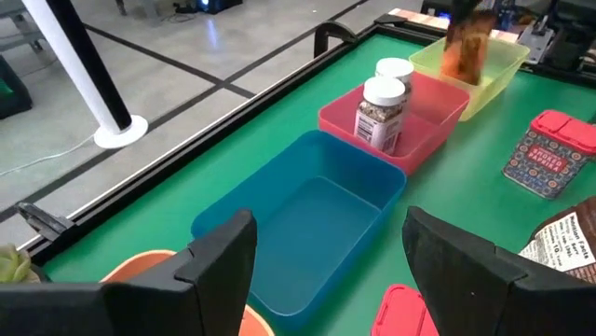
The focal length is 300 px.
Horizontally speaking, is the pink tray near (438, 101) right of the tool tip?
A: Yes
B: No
A
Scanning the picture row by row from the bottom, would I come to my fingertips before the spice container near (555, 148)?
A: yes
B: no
A
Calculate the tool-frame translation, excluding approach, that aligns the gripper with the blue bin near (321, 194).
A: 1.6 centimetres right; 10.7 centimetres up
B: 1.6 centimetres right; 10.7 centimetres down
B
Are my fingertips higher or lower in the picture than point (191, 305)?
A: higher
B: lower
A
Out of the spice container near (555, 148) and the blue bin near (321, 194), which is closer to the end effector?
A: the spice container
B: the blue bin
B
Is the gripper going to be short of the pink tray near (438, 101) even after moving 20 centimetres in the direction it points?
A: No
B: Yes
B
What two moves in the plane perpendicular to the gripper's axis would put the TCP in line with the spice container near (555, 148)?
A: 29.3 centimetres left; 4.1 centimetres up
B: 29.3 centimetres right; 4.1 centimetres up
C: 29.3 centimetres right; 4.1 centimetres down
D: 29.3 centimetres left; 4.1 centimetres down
C
